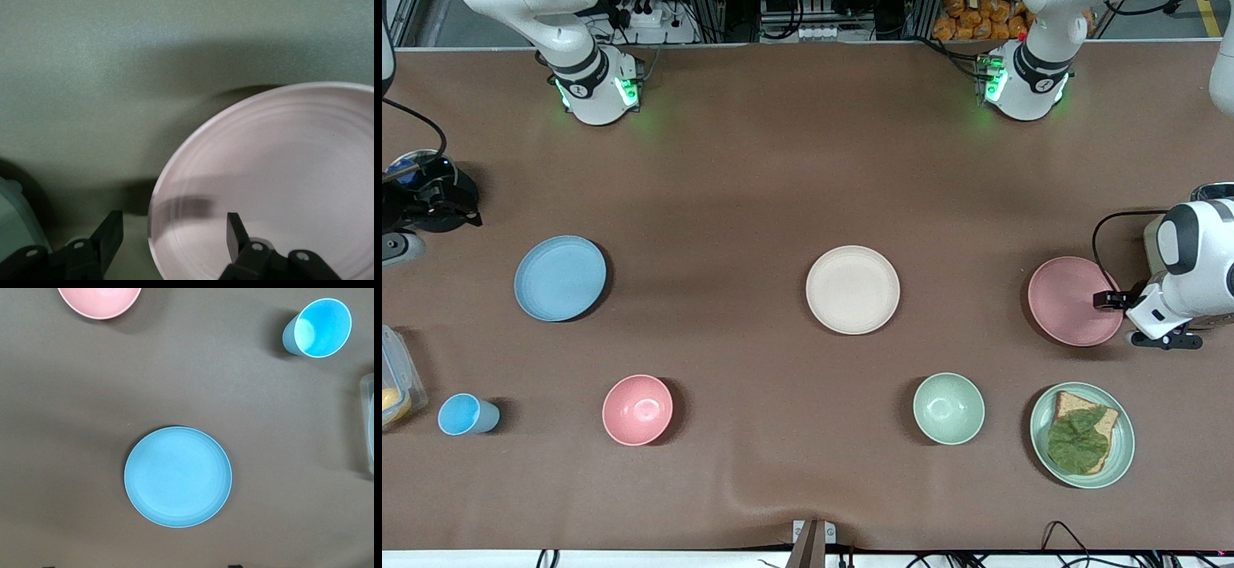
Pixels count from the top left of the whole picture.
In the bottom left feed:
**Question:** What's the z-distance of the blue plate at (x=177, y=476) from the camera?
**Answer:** About 55.4 centimetres

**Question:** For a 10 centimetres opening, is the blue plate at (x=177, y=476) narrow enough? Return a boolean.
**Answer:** False

